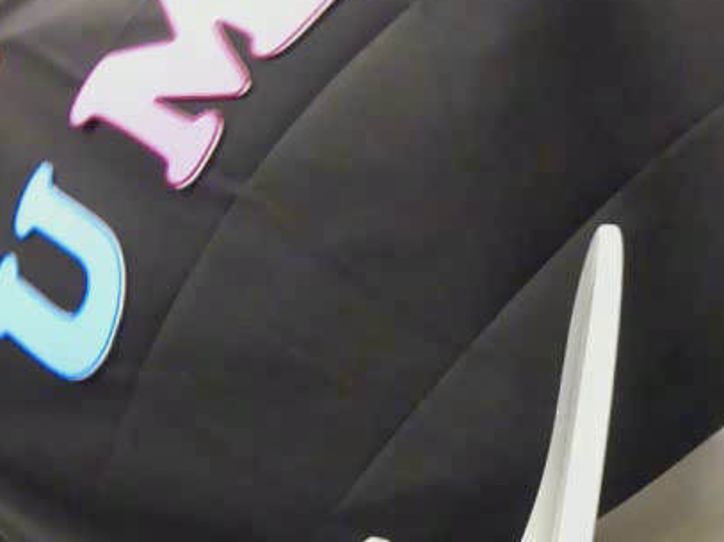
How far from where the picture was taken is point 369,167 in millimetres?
712

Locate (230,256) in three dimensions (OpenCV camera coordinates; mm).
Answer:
(-181, -31, 788)

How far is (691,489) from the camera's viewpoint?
383 mm

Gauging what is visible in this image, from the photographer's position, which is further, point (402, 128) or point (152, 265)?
point (152, 265)

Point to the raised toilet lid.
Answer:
(573,486)

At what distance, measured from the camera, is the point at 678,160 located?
60.8 cm

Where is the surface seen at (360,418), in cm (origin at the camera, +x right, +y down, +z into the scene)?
(-0.6, 22.7, 78.3)

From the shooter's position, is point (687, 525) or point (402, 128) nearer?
point (687, 525)

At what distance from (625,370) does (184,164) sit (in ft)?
2.22

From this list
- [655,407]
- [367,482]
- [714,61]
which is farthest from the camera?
[367,482]

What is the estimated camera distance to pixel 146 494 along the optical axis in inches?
36.11

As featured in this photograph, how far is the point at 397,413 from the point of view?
30.19 inches

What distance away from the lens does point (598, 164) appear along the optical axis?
2.087 ft

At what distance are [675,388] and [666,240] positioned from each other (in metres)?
0.23

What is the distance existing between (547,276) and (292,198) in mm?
339

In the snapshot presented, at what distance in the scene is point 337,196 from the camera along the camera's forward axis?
0.73 m

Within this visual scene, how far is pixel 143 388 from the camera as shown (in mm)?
869

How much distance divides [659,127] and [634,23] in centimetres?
15.5
